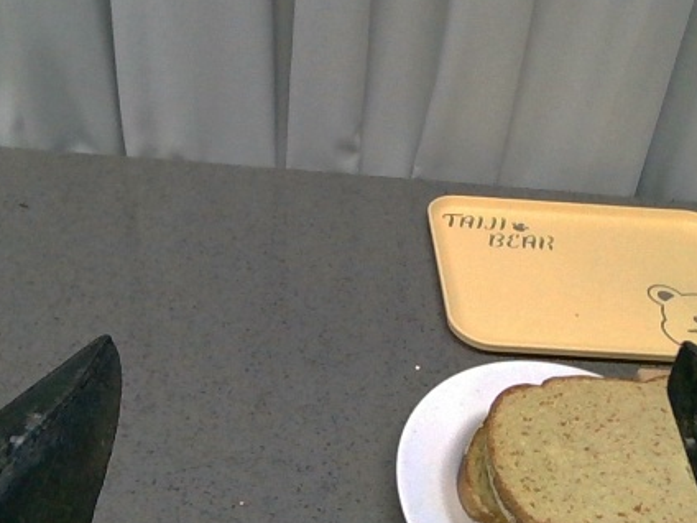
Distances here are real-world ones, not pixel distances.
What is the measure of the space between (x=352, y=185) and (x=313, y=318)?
239 millimetres

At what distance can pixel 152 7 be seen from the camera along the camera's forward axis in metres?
0.645

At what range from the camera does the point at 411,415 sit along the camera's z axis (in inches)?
16.26

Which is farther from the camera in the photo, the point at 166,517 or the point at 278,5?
the point at 278,5

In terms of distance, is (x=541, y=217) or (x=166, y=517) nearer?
(x=166, y=517)

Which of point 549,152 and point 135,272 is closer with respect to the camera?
point 135,272

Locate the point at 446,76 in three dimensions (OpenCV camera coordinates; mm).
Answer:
(100, -189, 666)

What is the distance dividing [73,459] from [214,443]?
357mm

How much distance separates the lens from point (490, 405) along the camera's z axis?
433 millimetres

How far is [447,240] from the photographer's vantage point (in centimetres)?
64.1

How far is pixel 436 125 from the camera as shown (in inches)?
27.64

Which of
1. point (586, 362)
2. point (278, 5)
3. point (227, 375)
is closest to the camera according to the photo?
point (227, 375)

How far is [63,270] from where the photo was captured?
1.850ft

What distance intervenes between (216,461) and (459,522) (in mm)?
152

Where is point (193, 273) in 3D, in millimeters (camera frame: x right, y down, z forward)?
(-136, 11, 573)

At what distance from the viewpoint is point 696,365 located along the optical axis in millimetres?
95

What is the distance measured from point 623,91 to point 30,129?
0.653m

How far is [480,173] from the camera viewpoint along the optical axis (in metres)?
0.741

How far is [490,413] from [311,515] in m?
0.122

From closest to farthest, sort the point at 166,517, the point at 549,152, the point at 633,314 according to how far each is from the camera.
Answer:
the point at 166,517 < the point at 633,314 < the point at 549,152

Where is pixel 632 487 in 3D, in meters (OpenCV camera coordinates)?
(0.143, 0.114, 0.338)

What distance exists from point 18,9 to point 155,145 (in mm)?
194

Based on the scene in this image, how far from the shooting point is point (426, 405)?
16.63 inches
